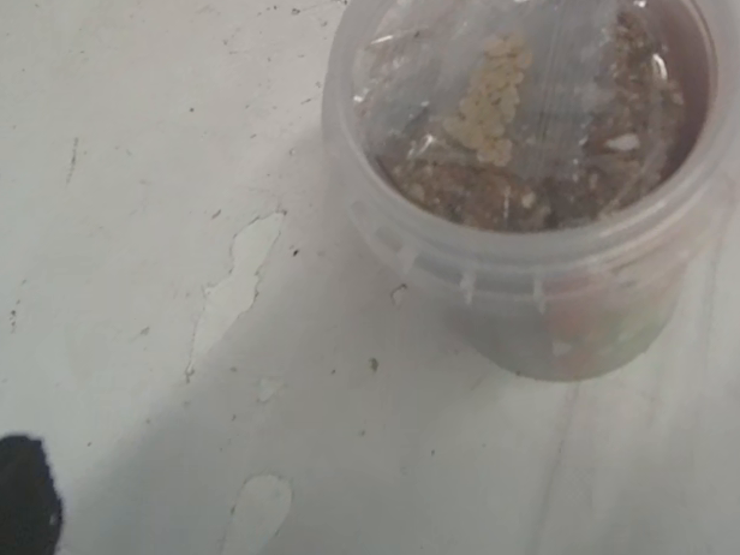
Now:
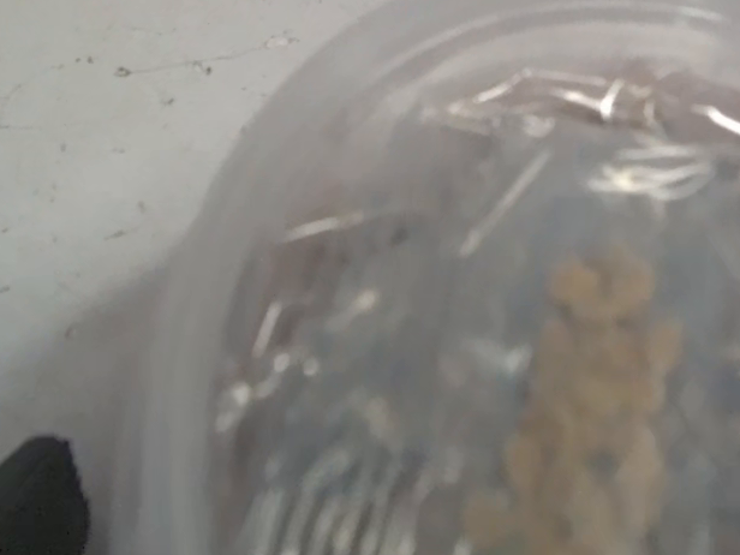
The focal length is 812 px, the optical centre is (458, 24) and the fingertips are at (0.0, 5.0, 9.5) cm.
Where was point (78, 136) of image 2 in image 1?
[276, 51]
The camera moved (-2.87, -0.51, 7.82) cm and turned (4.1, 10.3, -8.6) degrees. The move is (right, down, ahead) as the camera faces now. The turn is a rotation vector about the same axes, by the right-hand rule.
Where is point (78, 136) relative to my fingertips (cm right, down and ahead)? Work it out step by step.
Same point in image 1: (276, 51)
Lens distortion: small, but non-square pixels can throw off triangulation
Depth ≈ 13.5 cm
Right of the camera ≈ -6.3 cm
Down from the camera ≈ 1.7 cm
Offset = (right, down, depth) - fingertips = (-6.3, 1.7, 13.5) - (0.0, 5.0, 9.5) = (-6.3, -3.3, 4.0) cm
Between the fingers? no
